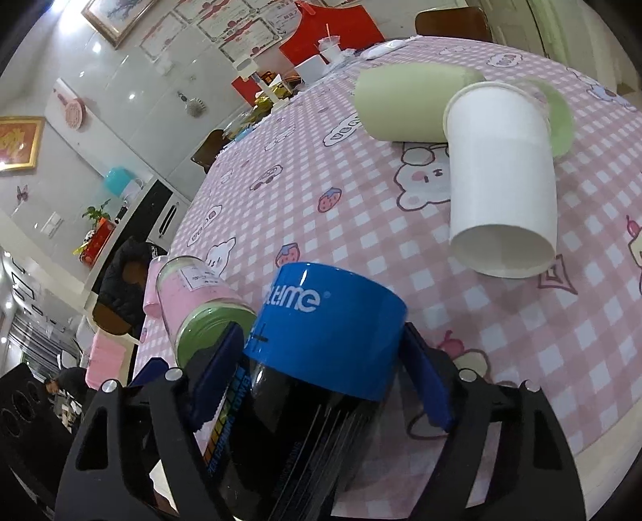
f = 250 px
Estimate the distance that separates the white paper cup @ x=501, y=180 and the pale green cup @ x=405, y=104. 12.1 cm
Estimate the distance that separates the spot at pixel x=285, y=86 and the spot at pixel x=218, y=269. 77.2 cm
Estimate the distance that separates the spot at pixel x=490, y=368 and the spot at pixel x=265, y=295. 17.4 cm
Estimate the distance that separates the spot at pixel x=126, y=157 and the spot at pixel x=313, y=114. 145.0 cm
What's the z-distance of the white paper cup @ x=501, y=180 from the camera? 7.3 cm
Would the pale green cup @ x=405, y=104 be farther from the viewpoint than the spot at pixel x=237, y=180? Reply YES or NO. NO
